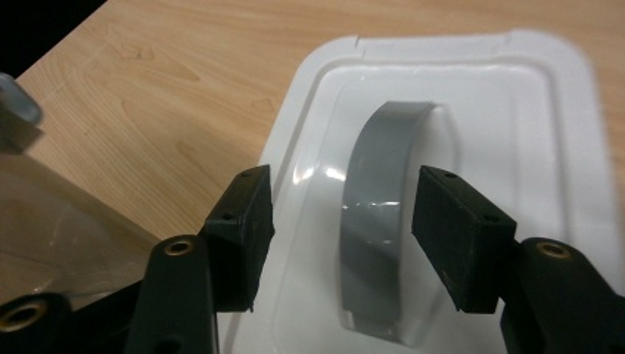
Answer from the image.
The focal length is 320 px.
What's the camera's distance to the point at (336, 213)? around 177 millimetres
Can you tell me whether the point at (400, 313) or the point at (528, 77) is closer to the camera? the point at (400, 313)
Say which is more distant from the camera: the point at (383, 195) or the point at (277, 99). the point at (277, 99)
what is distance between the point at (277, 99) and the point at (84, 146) around 171 millimetres
